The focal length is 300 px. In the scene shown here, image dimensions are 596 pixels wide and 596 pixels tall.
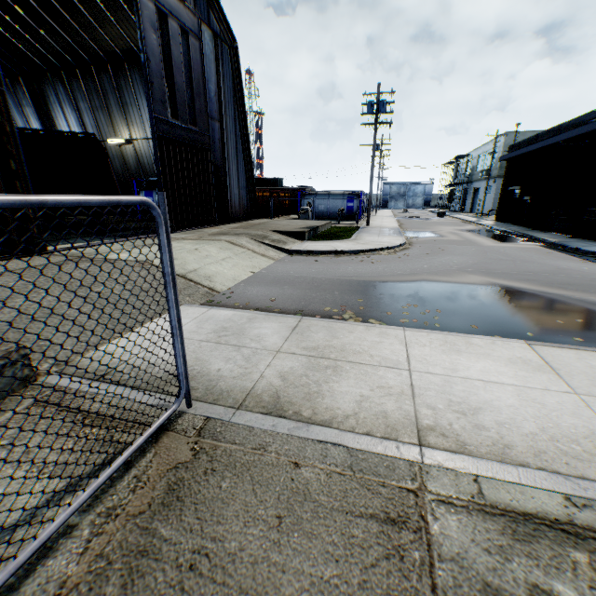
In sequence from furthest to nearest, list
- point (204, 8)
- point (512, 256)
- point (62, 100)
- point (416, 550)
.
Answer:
point (62, 100) > point (204, 8) > point (512, 256) > point (416, 550)

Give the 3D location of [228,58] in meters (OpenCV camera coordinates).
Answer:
(-4.34, -15.01, 18.66)

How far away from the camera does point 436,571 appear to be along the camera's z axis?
183 centimetres

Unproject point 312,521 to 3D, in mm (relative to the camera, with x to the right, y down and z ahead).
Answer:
(103, 1585, 2117)

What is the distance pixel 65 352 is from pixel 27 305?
1.66m

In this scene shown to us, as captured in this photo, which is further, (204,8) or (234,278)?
(204,8)

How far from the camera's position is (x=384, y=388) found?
11.8 ft

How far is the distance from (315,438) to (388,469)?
2.28ft

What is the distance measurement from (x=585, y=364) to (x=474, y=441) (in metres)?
2.71

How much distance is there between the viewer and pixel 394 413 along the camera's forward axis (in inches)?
125

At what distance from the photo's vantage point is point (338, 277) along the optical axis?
9367 millimetres

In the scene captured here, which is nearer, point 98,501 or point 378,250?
point 98,501

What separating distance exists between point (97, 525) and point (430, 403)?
3169 mm

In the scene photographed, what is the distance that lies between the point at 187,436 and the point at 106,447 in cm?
71

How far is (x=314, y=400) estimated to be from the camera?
3367 mm

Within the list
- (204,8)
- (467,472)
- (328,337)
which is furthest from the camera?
(204,8)

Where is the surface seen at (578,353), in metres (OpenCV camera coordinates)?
(4.18, 0.82, 4.43)

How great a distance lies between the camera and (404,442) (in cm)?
279

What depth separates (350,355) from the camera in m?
4.35

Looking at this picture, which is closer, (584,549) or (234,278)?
(584,549)

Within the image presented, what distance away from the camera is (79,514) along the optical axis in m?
2.15

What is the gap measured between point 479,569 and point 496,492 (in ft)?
2.21

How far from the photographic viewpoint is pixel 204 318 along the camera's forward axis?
18.6 ft
